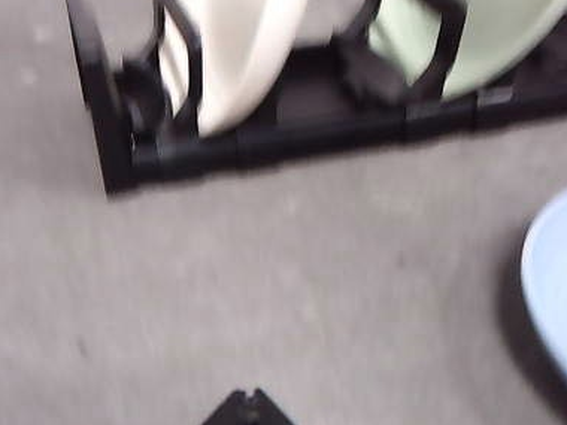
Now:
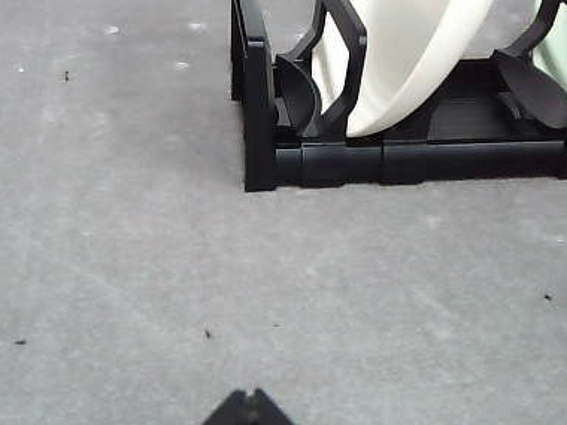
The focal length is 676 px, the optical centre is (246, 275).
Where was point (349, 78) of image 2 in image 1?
[192, 78]
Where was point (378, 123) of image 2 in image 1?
[227, 118]
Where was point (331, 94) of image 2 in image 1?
[182, 93]
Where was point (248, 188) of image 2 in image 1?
[109, 196]
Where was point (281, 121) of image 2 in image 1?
[135, 126]
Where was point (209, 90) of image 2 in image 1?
[60, 100]
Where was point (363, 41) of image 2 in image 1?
[198, 41]
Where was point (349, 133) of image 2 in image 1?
[202, 132]
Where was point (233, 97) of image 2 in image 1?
[85, 106]
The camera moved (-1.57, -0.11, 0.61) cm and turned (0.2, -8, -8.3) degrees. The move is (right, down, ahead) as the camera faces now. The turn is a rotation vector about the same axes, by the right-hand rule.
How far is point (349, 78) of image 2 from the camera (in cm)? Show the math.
Match in image 1: (192, 78)
Lens distortion: small
With the camera's turn undone = (192, 78) rotated by (-0.2, 8, 8.3) degrees = (315, 81)
Parallax in x = 315 - 349 = -34 px
Pixels from centre = 315 - 246 = 69 px
Depth = (focal length * move right - pixels from centre * move ahead) / parallax = (676 * (-1.57) - 69 * 0.61) / (-34) = (-1061.32 - 42.09) / (-34) = -1103.41 / (-34) = 32.5 cm
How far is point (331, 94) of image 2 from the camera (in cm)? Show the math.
Match in image 1: (182, 93)
Lens distortion: small
With the camera's turn undone = (182, 93) rotated by (-0.2, 8, 8.3) degrees = (303, 95)
Parallax in x = 303 - 331 = -28 px
Pixels from centre = 303 - 246 = 57 px
Depth = (focal length * move right - pixels from centre * move ahead) / parallax = (676 * (-1.57) - 57 * 0.61) / (-28) = (-1061.32 - 34.77) / (-28) = -1096.09 / (-28) = 39.1 cm
